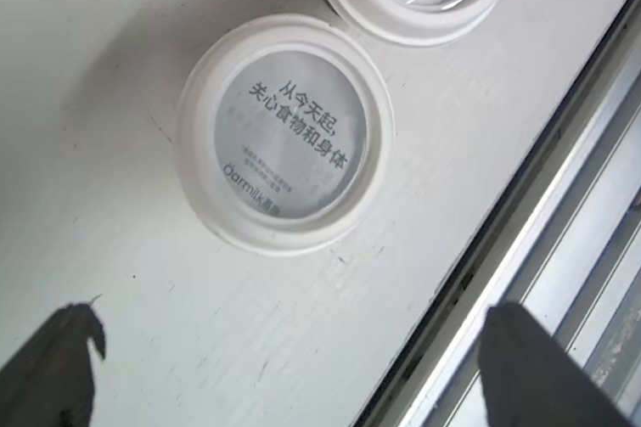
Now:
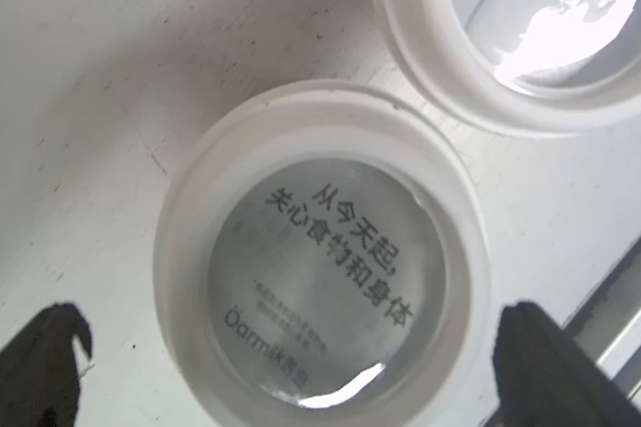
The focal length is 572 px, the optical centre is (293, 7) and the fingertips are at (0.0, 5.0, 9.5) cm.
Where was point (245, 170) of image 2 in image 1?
[232, 63]
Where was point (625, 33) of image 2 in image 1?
out of view
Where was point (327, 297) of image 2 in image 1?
[291, 154]
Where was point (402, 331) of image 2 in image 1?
[341, 171]
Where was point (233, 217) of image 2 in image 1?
[226, 100]
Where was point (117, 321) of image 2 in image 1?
[121, 257]
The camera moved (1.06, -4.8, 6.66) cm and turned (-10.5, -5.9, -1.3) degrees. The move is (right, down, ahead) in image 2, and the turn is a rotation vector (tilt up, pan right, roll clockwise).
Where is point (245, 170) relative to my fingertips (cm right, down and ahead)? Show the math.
In image 1: (232, 63)
Lens distortion: small
Corrected for the turn = (232, 63) rotated by (10.5, 5.9, 1.3) degrees = (291, -43)
Parallax in y = -43 - 170 = -213 px
Pixels from centre = -43 - 7 = -50 px
Depth = (focal length · move down - pixels from centre · move ahead) / parallax = (572 · (-4.8) - (-50) · 6.66) / (-213) = (-2745.6 - (-333)) / (-213) = -2412.6 / (-213) = 11.3 cm
Right of the camera ≈ -1.0 cm
Down from the camera ≈ 3.0 cm
From the fingertips = (right, down, depth) - fingertips = (-1.0, 3.0, 11.3) - (0.0, 5.0, 9.5) = (-1.0, -2.0, 1.8) cm
Is that point where the fingertips would close? no
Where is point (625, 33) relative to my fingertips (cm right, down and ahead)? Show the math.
In image 1: out of view, so can't triangulate
Depth by eye ≈ 11.8 cm
Right of the camera = (x - centre x) · depth / focal length = (625 - 293) · 11.8 / 572 = 6.8 cm
Down from the camera = (y - centre y) · depth / focal length = (33 - 7) · 11.8 / 572 = 0.5 cm
From the fingertips = (right, down, depth) - fingertips = (6.8, 0.5, 11.8) - (0.0, 5.0, 9.5) = (6.8, -4.5, 2.3) cm
Is that point where the fingertips would close? no
